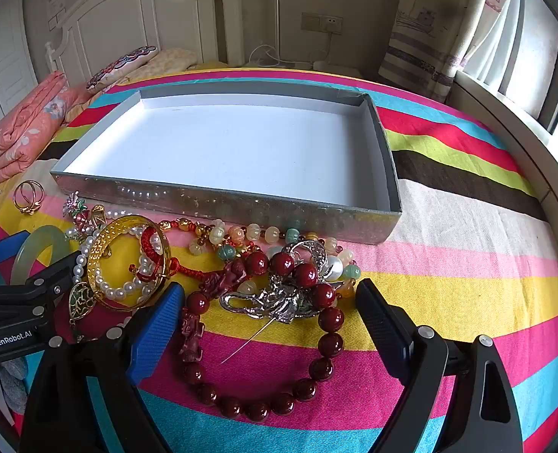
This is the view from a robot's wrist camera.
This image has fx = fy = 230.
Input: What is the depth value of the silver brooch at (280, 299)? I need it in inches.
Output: About 4.1 in
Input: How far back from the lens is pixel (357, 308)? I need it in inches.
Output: About 4.4 in
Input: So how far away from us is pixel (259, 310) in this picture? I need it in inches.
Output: About 4.0 in
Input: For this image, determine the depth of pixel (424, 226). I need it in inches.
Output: About 5.7 in
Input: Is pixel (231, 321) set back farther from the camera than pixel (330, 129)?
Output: No
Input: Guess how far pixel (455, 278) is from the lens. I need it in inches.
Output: About 4.8 in
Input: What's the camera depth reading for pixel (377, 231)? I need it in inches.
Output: About 4.9 in
